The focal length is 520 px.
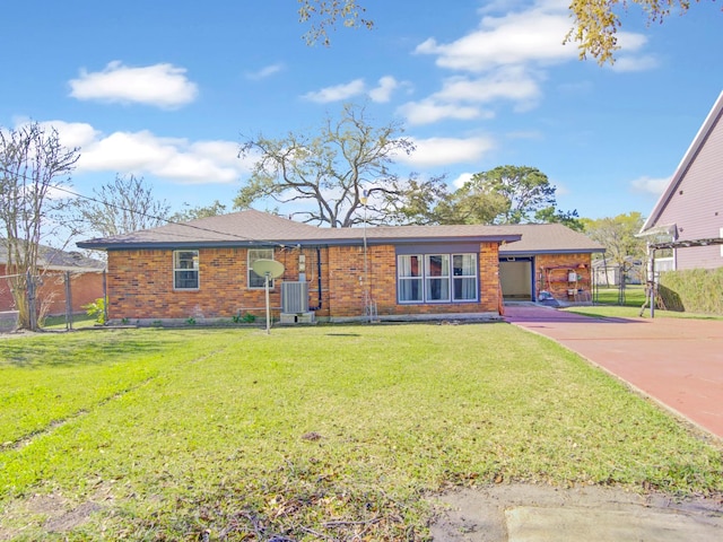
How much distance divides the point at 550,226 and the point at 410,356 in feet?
63.8

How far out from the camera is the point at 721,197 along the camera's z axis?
18.5 metres

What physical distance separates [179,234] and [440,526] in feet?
47.6

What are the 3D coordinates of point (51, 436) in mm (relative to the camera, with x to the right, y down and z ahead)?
(-2758, 1472, 4637)

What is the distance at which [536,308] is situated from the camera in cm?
1920

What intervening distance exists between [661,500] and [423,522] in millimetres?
1613

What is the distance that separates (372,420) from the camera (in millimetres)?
5016

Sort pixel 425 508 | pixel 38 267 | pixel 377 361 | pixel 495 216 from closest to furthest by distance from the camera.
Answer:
pixel 425 508
pixel 377 361
pixel 38 267
pixel 495 216

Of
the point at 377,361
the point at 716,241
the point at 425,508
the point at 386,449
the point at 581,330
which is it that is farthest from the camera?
the point at 716,241

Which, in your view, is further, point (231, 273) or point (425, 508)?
point (231, 273)

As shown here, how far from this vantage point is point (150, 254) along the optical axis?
1560 centimetres

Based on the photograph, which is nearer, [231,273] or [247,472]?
[247,472]

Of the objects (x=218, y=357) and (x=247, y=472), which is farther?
(x=218, y=357)

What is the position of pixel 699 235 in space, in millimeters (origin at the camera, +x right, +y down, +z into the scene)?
(12698, -1335, 19562)

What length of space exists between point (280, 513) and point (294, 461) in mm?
777

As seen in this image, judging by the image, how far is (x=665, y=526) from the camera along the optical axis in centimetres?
307

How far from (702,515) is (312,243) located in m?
13.0

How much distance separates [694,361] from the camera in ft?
26.8

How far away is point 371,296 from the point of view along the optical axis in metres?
15.5

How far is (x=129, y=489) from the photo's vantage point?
11.6 feet

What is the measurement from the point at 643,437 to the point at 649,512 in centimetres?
142

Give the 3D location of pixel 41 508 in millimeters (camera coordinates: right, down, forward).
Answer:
(-2020, 1500, 3287)

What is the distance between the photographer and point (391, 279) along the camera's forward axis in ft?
50.7
